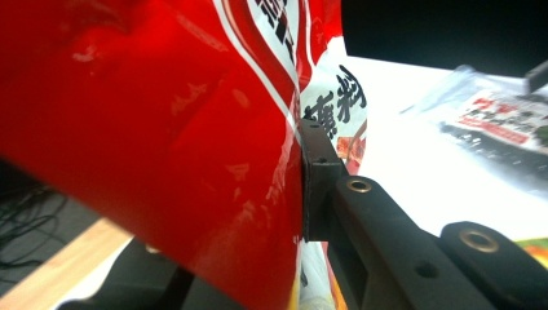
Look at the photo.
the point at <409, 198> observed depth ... 33.2 centimetres
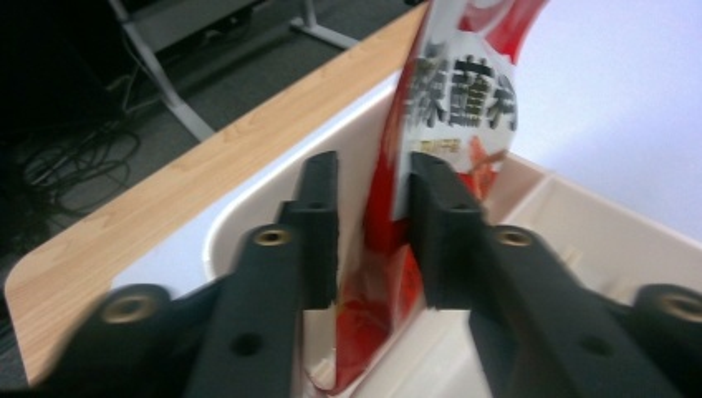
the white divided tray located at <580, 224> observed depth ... 20.4 centimetres
